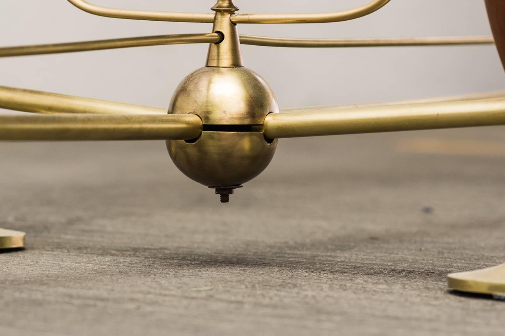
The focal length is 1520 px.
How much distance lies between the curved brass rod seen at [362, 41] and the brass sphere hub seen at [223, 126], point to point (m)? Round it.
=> My estimate is 0.17 meters.
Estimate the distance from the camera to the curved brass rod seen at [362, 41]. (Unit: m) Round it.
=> Close to 1.01 meters.
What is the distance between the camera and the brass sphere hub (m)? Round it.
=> I'd estimate 0.88 meters.
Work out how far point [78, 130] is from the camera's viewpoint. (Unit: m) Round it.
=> About 0.83 meters from the camera.
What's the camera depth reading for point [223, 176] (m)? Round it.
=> Close to 0.89 meters.
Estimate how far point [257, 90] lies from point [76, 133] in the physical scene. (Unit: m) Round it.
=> Straight line: 0.12 meters.
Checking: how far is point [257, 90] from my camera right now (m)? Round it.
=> The depth is 0.89 meters.
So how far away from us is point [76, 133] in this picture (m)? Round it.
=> Close to 0.83 meters.
